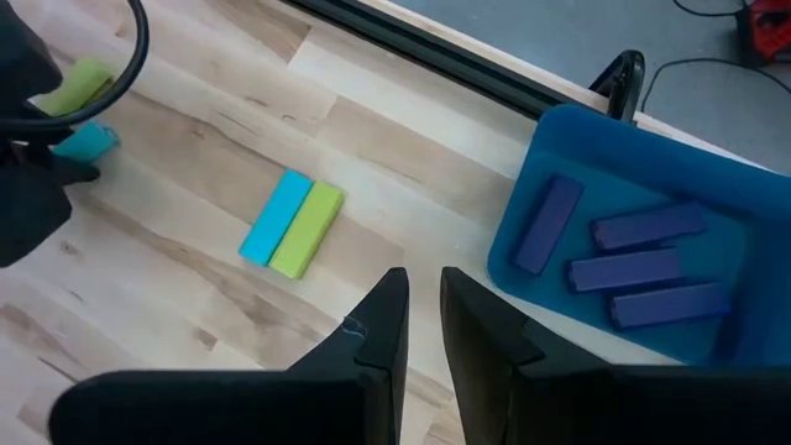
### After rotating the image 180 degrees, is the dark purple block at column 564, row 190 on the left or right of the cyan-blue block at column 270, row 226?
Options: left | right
left

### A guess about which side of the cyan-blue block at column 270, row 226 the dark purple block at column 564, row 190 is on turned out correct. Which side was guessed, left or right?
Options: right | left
right

